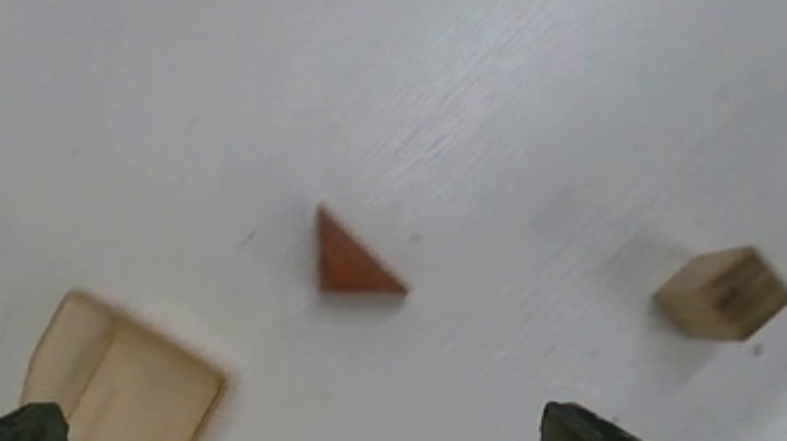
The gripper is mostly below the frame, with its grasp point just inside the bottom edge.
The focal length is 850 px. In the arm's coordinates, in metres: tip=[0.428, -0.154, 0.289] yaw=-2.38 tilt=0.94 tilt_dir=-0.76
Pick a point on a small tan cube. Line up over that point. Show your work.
Small tan cube: at (727, 294)
Spot straight below the gripper: (357, 386)
Gap right in the picture: about 0.156 m
Gap up in the picture: about 0.039 m
Picture right, in the arm's axes = (cos(yaw), sin(yaw)) = (cos(-2.38), sin(-2.38)) = (-0.724, -0.690)
Picture up, in the arm's axes = (-sin(yaw), cos(yaw)) = (0.690, -0.724)
Move = gap right * picture right + gap up * picture up = 0.156 * (-0.724, -0.690) + 0.039 * (0.690, -0.724) = (-0.086, -0.136) m
Target = tip + move = (0.428, -0.154) + (-0.086, -0.136) = (0.342, -0.290) m
Length of the move = sqrt((-0.086)^2 + (-0.136)^2) = 0.161 m
Lined up before moving (within 0.02 m)? 0.161 >= 0.02, so no
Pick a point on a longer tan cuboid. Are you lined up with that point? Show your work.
Longer tan cuboid: at (138, 394)
Spot straight below the gripper: (357, 386)
Gap right in the picture: about -0.110 m
Gap up in the picture: about -0.004 m
Picture right, in the arm's axes = (cos(yaw), sin(yaw)) = (cos(-2.38), sin(-2.38)) = (-0.724, -0.690)
Picture up, in the arm's axes = (-sin(yaw), cos(yaw)) = (0.690, -0.724)
Move = gap right * picture right + gap up * picture up = -0.110 * (-0.724, -0.690) + (-0.004) * (0.690, -0.724) = (0.077, 0.079) m
Target = tip + move = (0.428, -0.154) + (0.077, 0.079) = (0.505, -0.075) m
Length of the move = sqrt(0.077^2 + 0.079^2) = 0.110 m
Lined up (within 0.02 m)? 0.110 >= 0.02, so no
